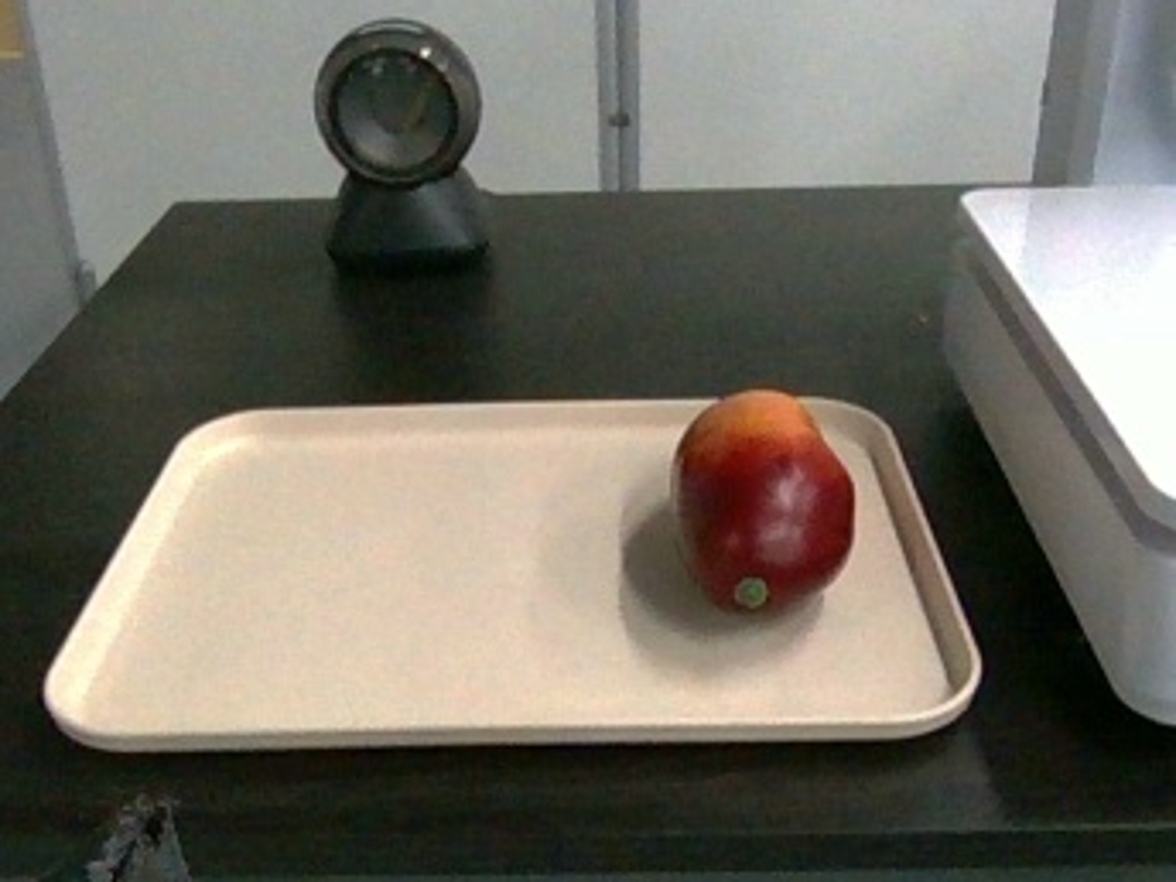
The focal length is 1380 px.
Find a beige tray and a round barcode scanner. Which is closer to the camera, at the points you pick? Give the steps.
Beige tray: at (405, 572), depth ~ 51.4 cm
Round barcode scanner: at (394, 83), depth ~ 74.4 cm
Comparison: 51.4 < 74.4
Answer: beige tray
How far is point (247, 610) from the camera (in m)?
0.494
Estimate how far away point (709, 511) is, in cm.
45.8
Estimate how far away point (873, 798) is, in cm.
40.6
